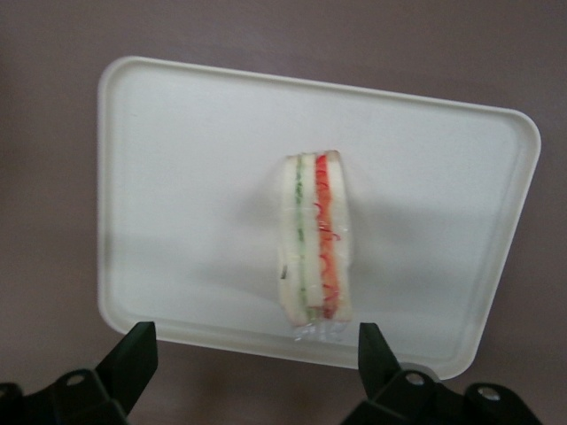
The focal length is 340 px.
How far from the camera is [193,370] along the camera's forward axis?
366 millimetres

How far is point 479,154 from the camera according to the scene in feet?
0.99

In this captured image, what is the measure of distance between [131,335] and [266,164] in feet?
0.68

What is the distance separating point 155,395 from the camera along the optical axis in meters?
0.38

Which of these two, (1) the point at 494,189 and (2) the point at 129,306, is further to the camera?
(2) the point at 129,306

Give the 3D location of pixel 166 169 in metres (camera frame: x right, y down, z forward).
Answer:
(-0.110, -0.044, 0.316)

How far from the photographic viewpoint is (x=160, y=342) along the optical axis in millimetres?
360

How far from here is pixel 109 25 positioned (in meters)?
0.29

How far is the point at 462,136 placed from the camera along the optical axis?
29.8 cm

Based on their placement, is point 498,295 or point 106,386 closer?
point 106,386

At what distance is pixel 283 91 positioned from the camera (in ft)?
0.97

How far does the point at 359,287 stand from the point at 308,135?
153 mm

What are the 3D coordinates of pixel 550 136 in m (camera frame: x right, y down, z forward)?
(0.228, -0.069, 0.295)

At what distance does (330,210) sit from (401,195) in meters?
0.08

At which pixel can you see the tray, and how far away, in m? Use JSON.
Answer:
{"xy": [178, 176], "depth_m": 0.318}

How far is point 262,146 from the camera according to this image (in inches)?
12.12

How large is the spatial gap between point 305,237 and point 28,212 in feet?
0.90

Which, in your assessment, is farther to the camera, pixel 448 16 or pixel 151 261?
pixel 151 261
